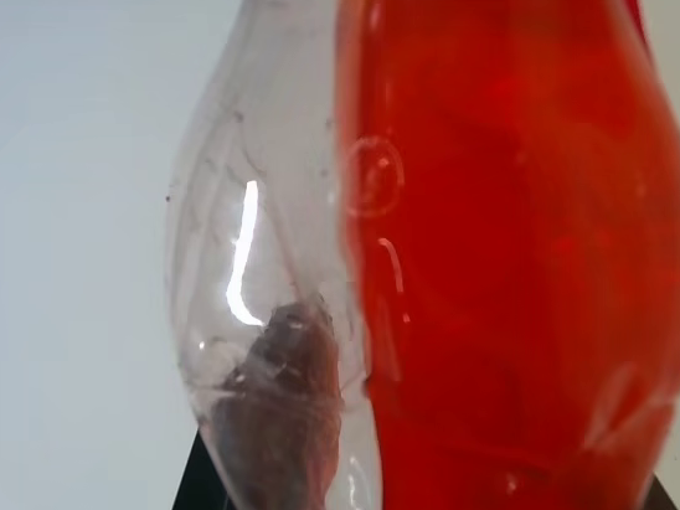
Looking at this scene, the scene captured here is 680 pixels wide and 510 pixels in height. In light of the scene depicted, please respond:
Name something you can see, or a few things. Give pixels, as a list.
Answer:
- bottle [446, 263]

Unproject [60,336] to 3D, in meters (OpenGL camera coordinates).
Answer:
(-0.181, -0.053, -0.315)

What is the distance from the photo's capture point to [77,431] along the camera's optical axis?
0.308 meters

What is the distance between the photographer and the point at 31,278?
320 millimetres

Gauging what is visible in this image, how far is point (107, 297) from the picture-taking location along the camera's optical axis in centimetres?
31.6

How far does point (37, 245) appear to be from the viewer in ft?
1.059

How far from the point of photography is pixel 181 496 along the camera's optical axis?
0.202 feet

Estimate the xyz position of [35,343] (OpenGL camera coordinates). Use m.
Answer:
(-0.198, -0.057, -0.315)

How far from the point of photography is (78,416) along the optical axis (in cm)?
30.9

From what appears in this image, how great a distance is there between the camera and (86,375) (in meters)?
0.311

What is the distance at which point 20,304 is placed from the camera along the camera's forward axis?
1.045 ft
